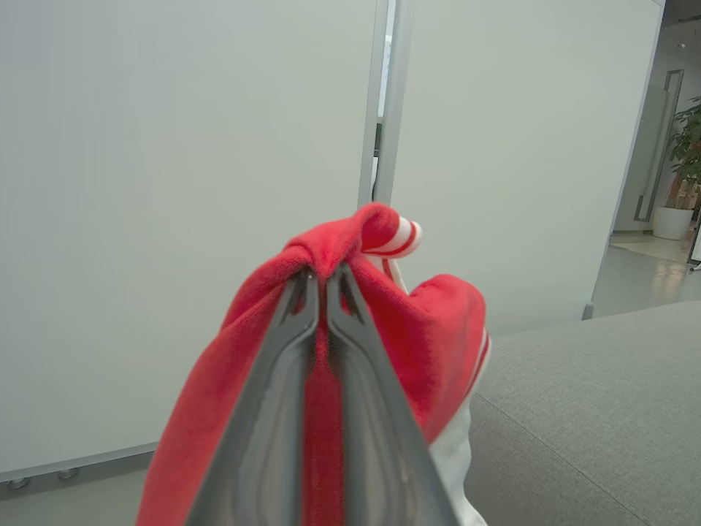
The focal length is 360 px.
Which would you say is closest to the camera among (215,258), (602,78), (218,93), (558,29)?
(218,93)

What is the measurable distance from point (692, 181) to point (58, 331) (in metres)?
5.584

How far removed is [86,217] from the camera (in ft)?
1.702

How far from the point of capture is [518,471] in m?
0.474

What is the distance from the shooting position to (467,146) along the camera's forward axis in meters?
0.879

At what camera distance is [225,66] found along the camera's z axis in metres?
0.563

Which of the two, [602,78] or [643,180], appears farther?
[643,180]

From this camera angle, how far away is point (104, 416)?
616 millimetres

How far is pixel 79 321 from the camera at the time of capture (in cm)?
55.3

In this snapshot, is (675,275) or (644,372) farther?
(675,275)

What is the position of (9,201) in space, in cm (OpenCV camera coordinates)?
(-50.1, -8.9, 46.0)

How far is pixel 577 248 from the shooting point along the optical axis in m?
1.231

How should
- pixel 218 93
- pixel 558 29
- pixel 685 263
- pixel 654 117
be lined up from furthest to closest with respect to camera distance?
pixel 654 117
pixel 685 263
pixel 558 29
pixel 218 93

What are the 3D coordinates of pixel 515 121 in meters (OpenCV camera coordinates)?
(0.418, -0.359, 0.936)

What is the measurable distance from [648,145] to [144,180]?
5.291 m

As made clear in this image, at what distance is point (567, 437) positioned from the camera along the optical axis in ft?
1.548

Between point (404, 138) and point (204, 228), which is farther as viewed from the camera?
point (404, 138)

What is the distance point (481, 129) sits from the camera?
2.908ft

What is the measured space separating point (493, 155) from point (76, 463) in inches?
44.48

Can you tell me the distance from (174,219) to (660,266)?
4276mm

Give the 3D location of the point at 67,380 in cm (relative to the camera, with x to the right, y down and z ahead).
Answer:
(-48.9, 20.6, 56.7)

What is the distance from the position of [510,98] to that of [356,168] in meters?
0.462

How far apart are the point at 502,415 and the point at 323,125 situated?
0.568m
